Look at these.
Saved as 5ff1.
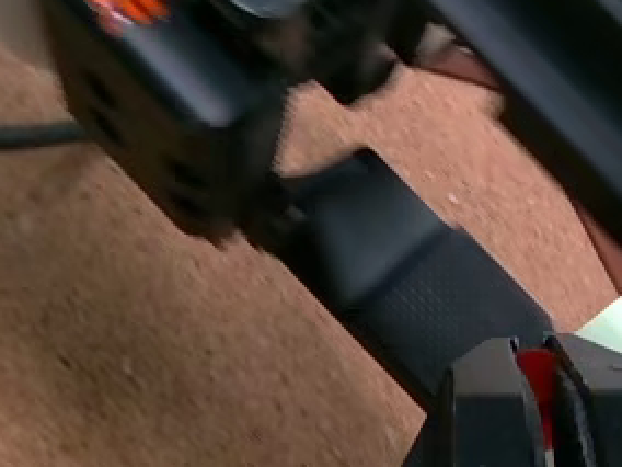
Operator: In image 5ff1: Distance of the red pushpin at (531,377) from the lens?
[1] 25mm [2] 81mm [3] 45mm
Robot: 2
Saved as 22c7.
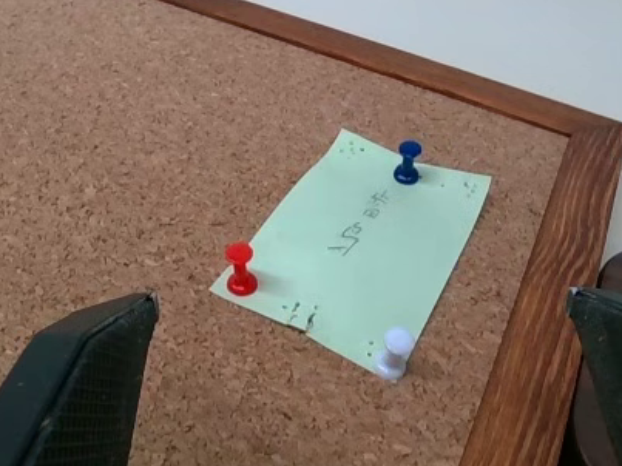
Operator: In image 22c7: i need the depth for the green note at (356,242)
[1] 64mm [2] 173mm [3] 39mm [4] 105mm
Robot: 2
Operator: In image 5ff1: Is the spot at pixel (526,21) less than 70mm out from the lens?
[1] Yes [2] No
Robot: 2
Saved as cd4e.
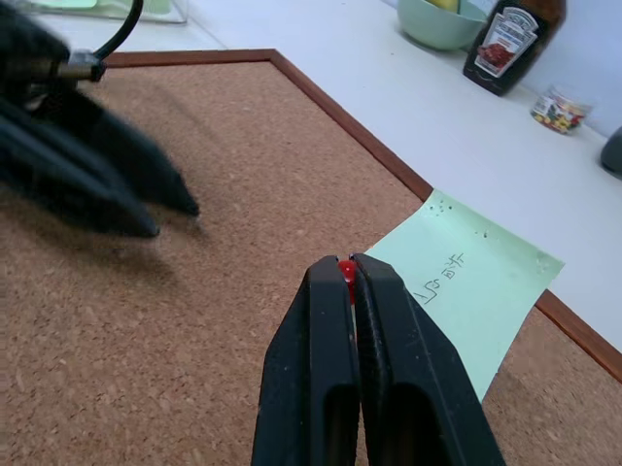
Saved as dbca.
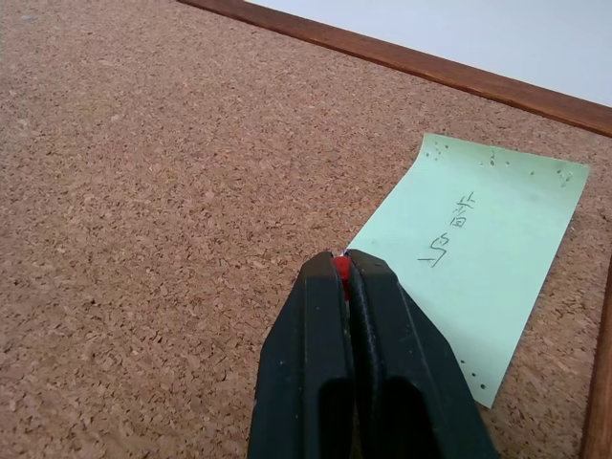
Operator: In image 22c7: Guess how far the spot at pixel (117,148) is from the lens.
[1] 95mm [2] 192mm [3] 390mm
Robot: 2
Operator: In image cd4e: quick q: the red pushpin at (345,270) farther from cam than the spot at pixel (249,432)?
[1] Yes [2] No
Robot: 2
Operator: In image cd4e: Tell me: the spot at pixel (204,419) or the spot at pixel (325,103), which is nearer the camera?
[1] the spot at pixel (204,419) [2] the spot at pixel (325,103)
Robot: 1
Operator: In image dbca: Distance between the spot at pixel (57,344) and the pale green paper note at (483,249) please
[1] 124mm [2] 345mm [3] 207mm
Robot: 1
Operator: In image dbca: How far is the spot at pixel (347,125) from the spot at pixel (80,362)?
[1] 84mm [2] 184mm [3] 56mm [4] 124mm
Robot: 4
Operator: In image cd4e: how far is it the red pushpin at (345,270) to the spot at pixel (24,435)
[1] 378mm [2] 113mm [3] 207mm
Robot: 2
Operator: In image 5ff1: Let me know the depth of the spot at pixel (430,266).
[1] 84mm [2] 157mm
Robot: 2
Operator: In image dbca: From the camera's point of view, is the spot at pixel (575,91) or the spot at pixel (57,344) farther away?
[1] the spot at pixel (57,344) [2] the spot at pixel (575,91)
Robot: 2
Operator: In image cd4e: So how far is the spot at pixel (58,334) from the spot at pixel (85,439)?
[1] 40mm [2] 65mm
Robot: 1
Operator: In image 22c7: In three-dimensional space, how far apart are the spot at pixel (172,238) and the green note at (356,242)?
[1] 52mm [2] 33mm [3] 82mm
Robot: 1
